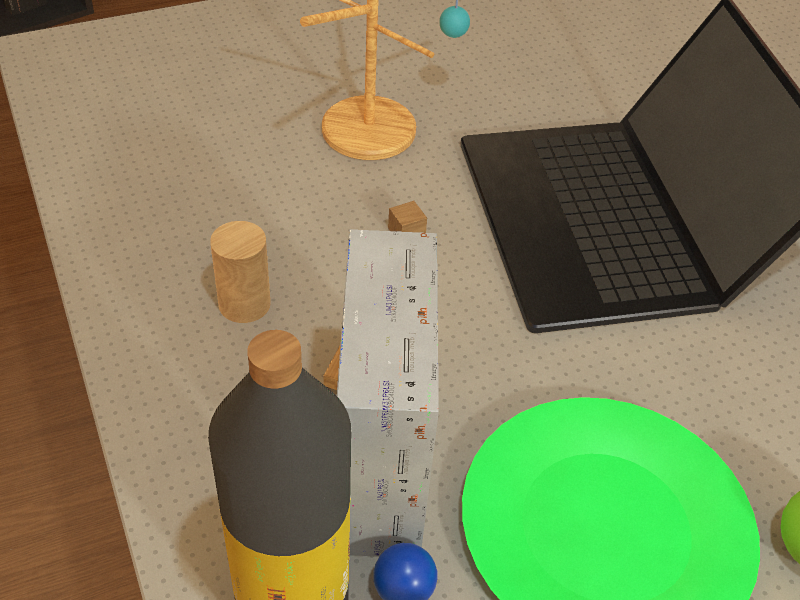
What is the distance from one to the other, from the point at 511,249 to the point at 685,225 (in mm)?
194

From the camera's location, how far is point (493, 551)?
81.4 centimetres

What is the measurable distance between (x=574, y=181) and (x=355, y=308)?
482 mm

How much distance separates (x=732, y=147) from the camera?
1046 millimetres

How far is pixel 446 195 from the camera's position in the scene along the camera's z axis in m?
1.125

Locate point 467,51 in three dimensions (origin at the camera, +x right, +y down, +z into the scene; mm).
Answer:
(89, -327, 1319)

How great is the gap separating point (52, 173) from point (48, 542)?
0.630m

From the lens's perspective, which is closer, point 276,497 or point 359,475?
point 276,497

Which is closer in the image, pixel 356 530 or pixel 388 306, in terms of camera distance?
pixel 388 306

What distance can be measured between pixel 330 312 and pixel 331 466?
1.338 feet

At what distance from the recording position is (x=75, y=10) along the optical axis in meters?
2.404

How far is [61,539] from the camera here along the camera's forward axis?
1485 millimetres

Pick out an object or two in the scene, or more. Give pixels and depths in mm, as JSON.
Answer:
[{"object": "bottle", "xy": [283, 478], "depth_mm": 588}, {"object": "box", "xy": [389, 384], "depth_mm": 685}]

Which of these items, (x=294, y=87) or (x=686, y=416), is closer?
(x=686, y=416)

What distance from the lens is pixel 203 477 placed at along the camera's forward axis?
864mm

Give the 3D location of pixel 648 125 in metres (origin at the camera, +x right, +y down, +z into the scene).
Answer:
(0.289, -0.203, 1.167)

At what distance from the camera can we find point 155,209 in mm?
1088

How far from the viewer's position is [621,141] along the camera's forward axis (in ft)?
3.890
